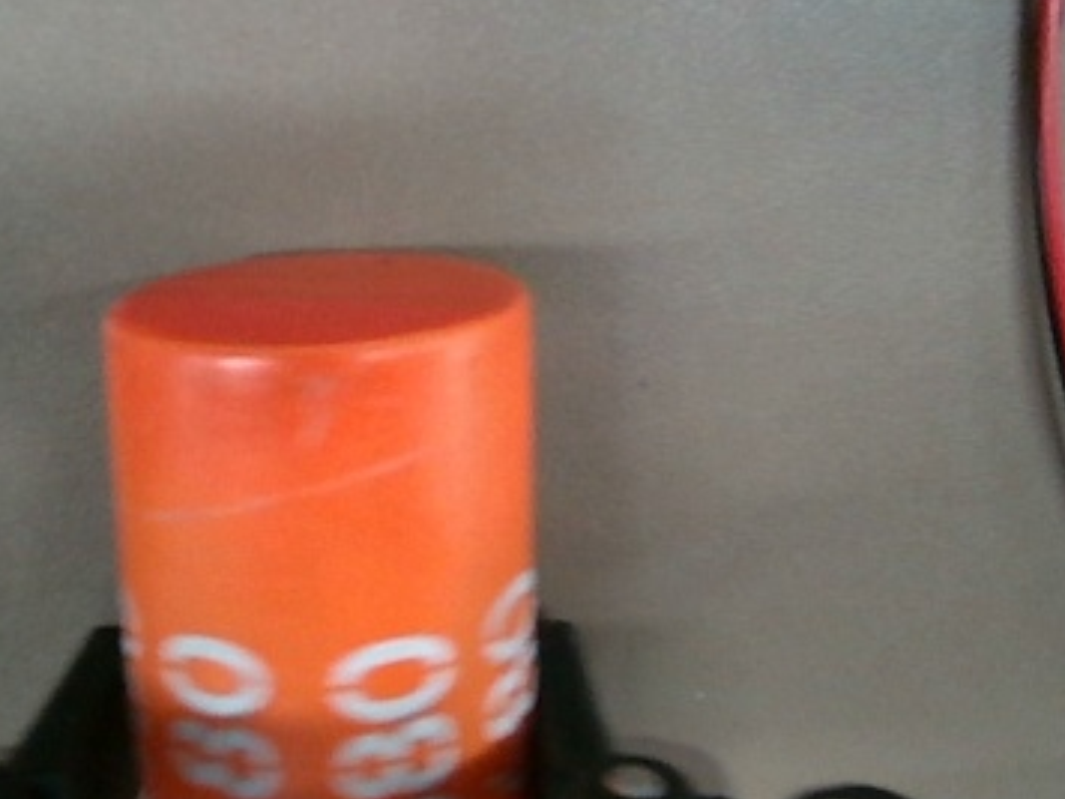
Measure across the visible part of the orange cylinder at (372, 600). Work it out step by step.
Real span ≈ 4.4 cm
Edges: (123, 604), (536, 599)
Span in the image = √((536 - 123)² + (604 - 599)²) = 413 px
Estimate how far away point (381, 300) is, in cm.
12.5
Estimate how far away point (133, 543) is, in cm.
12.1
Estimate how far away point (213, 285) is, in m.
0.134
